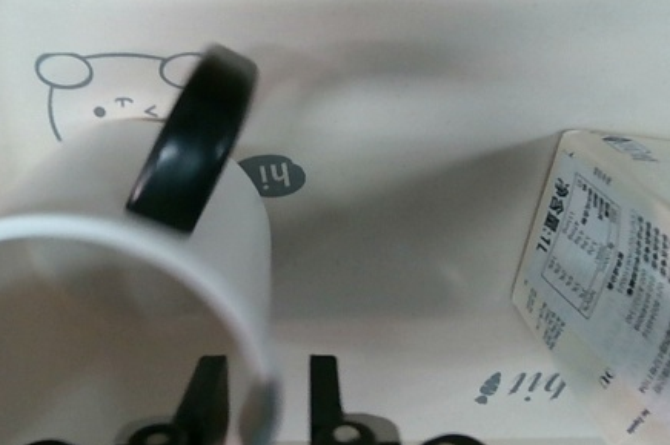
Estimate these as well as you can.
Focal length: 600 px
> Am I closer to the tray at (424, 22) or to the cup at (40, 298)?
The cup
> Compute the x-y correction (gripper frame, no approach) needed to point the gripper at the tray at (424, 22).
Right 0.049 m; up 0.106 m
